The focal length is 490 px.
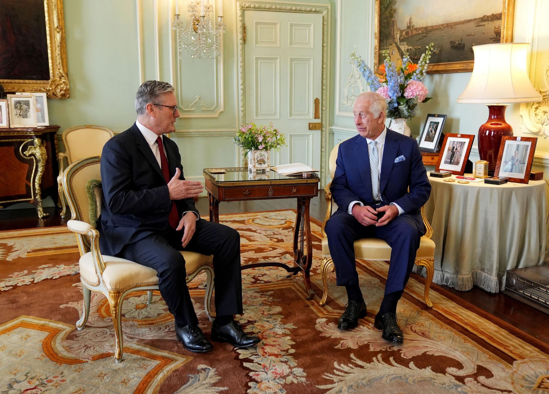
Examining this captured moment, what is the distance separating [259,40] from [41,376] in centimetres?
502

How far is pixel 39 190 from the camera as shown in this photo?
5176 millimetres

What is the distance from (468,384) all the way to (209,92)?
192 inches

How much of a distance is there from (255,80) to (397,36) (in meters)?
2.05

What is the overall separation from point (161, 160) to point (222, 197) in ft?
1.43

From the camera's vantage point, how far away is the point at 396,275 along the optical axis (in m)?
2.62

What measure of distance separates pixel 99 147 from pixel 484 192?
4215 mm

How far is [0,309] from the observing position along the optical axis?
2.90 meters

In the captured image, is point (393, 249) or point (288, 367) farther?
point (393, 249)

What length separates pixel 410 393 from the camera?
2039 mm

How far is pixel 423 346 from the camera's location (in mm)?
2441

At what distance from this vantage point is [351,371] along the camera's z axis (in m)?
2.21

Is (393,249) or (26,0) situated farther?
(26,0)

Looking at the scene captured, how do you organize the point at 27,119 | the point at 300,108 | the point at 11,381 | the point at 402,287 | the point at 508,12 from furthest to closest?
the point at 300,108
the point at 27,119
the point at 508,12
the point at 402,287
the point at 11,381

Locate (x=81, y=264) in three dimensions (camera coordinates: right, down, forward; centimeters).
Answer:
(-98, 34, 246)

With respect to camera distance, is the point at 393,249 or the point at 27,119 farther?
the point at 27,119

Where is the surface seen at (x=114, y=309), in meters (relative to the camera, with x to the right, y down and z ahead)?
(-0.75, 0.53, 2.28)

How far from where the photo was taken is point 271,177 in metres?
2.97

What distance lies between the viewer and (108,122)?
19.2ft

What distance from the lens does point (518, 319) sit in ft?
9.14

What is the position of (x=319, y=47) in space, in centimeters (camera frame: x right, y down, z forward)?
(60, -198, 646)

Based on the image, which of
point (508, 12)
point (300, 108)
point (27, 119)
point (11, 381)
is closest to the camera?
point (11, 381)

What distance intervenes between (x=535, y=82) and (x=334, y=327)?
2.29 m
